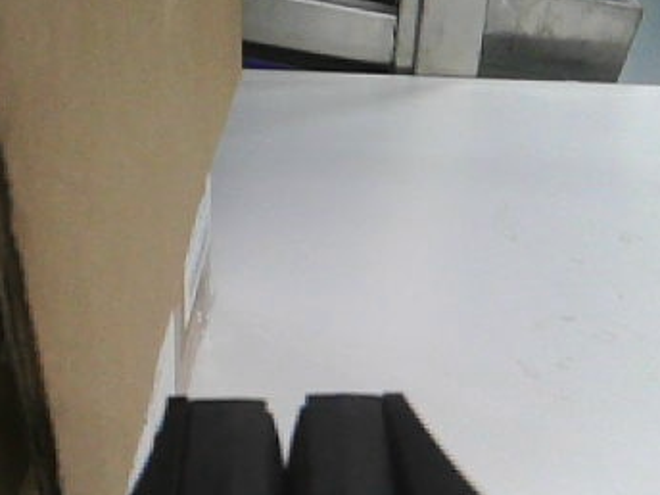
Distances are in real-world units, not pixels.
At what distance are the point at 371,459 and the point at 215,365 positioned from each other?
0.312 meters

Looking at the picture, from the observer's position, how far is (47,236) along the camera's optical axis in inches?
5.26

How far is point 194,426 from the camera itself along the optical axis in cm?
10.2

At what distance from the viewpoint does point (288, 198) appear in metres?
0.533

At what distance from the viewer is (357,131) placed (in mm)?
618

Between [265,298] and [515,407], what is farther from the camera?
[265,298]

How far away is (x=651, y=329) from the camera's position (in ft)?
1.474

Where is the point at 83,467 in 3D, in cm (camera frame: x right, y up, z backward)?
(-4.1, -3.6, -15.6)

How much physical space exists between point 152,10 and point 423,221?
32.7 cm

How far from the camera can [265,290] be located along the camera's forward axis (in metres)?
0.454

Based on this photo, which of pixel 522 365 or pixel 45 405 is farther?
pixel 522 365

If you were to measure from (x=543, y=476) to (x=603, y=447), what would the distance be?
1.27 inches

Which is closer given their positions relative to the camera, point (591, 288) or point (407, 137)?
point (591, 288)

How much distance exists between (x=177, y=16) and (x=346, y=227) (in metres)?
0.279

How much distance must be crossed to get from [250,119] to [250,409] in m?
0.528

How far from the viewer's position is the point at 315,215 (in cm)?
51.8

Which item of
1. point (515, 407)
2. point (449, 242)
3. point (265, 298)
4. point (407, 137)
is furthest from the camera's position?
point (407, 137)

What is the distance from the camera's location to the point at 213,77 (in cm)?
31.1

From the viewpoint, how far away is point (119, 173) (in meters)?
0.181

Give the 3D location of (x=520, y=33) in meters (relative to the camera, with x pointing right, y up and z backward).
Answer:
(0.152, 0.171, -0.762)

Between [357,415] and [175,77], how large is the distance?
0.508 ft

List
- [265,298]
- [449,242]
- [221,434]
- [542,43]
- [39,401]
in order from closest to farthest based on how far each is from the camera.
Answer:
[221,434]
[39,401]
[265,298]
[449,242]
[542,43]

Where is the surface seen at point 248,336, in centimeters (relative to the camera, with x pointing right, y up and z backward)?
(-3.6, -3.9, -42.1)
